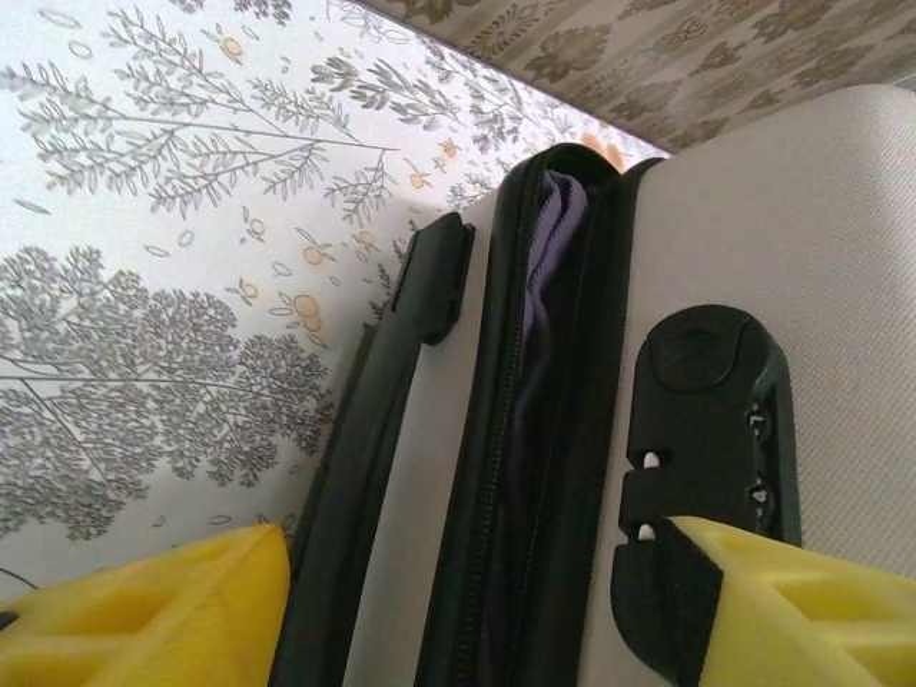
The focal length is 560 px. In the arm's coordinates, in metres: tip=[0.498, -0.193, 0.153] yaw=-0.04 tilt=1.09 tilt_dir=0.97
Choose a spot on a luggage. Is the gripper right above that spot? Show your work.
Luggage: pixel (780, 221)
Where the gripper would land: (186, 565)
Offset right in the image: about 0.079 m
Offset up in the image: about 0.083 m
Image right, in the arm's axes = (cos(yaw), sin(yaw)) = (cos(-0.04), sin(-0.04)) = (0.999, -0.040)
Image up, in the arm's axes = (-sin(yaw), cos(yaw)) = (0.040, 0.999)
Move = offset right * image right + offset up * image up = 0.079 * (0.999, -0.040) + 0.083 * (0.040, 0.999) = (0.082, 0.080) m
New position = tip + move = (0.498, -0.193) + (0.082, 0.080) = (0.580, -0.113) m
Distance to move = sqrt(0.082^2 + 0.080^2) = 0.115 m
Lined up (within 0.02 m)? 0.115 >= 0.02, so no
